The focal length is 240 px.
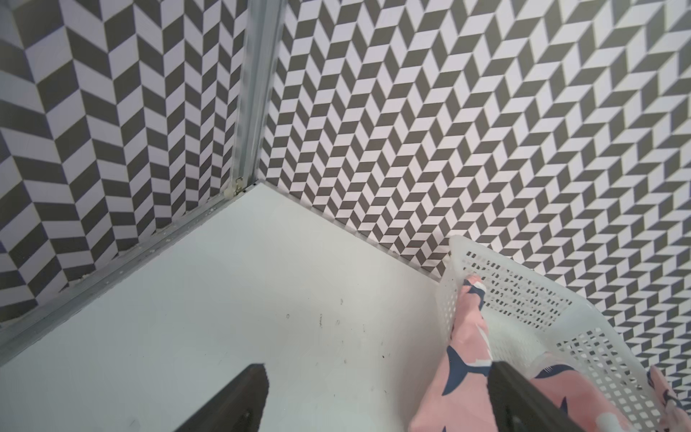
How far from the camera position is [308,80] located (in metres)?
0.377

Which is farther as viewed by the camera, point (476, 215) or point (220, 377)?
point (476, 215)

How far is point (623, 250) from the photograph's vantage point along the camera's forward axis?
0.404m

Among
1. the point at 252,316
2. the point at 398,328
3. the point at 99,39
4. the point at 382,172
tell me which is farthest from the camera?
the point at 382,172

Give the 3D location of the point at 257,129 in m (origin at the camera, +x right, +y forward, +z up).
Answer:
(-0.169, 0.421, 0.153)

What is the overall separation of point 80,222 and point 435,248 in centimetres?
50.0

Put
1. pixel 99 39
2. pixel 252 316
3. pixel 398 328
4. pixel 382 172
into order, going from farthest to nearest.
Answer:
1. pixel 382 172
2. pixel 398 328
3. pixel 252 316
4. pixel 99 39

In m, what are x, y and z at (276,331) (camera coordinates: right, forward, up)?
(-0.093, 0.287, -0.120)

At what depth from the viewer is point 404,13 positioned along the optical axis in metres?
0.312

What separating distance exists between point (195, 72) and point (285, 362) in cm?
33.6

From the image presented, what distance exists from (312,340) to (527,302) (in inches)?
16.16

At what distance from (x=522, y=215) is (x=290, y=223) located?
40.2 cm

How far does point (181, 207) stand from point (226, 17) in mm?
245

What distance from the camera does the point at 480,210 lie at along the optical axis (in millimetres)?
426

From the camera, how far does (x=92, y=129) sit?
0.706 ft

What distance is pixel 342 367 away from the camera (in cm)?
28.7

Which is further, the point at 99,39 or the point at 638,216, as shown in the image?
the point at 638,216

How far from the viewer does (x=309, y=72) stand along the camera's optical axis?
0.371 meters

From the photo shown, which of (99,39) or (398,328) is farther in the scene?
(398,328)

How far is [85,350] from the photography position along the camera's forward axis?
21.3cm

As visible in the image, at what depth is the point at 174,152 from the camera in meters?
0.310

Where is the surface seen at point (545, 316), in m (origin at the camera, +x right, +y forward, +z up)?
(0.367, 0.466, -0.169)

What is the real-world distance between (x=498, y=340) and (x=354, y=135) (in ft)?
1.381
